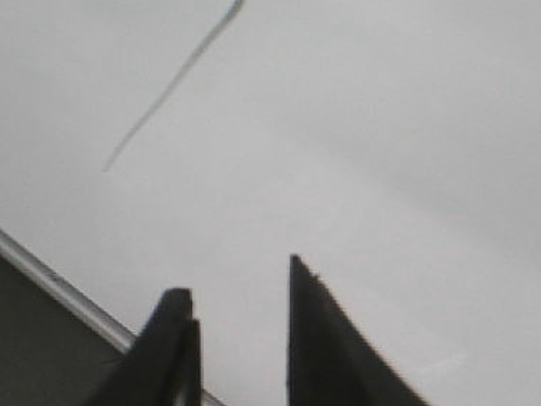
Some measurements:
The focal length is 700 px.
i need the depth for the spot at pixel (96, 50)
0.452 m
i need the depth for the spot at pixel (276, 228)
0.413 m
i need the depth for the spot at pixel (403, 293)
0.381 m
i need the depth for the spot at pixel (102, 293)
0.502 m
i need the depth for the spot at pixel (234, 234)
0.430 m
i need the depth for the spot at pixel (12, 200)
0.528 m
